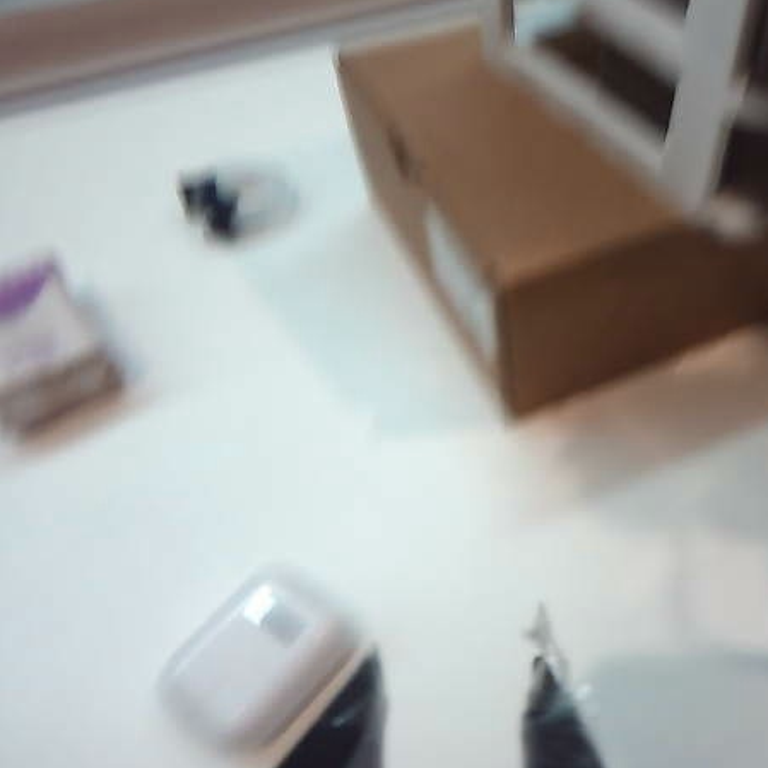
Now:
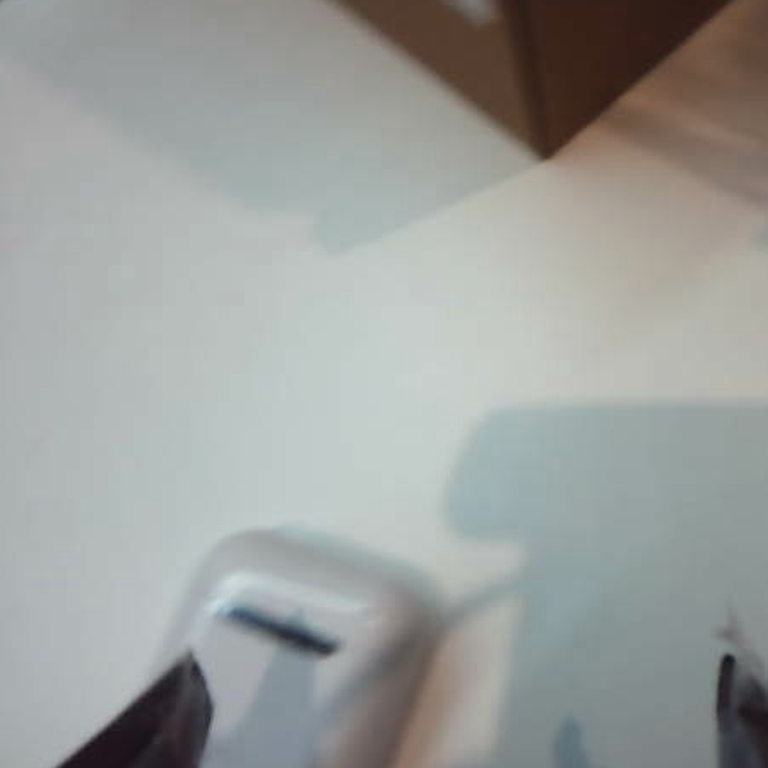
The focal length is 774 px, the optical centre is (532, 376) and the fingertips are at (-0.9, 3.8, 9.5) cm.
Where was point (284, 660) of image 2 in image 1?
[265, 641]
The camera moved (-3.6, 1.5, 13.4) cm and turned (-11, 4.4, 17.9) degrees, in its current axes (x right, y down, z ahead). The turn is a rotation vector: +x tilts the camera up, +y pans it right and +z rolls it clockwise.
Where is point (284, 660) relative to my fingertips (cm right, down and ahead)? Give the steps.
Match in image 1: (265, 641)
Lens distortion: small
Corrected for the turn = (265, 641) rotated by (11, -4.4, -17.9) degrees = (284, 565)
Parallax in y = 565 − 660 = -95 px
Pixels from centre = 565 − 376 = 189 px
Depth = (focal length × move down − pixels from centre × move ahead) / parallax = (774 × 1.5 − 189 × 13.4) / (-95) = (1161 − 2532.6) / (-95) = -1371.6 / (-95) = 14.4 cm
Right of the camera = (x − centre x) × depth / focal length = (284 − 532) × 14.4 / 774 = -4.6 cm
Down from the camera = (y − centre y) × depth / focal length = (660 − 376) × 14.4 / 774 = 5.3 cm
Offset = (right, down, depth) − fingertips = (-4.6, 5.3, 14.4) − (-0.9, 3.8, 9.5) = (-3.7, 1.5, 4.9) cm
If I closed now, would that point be between the fingertips? no
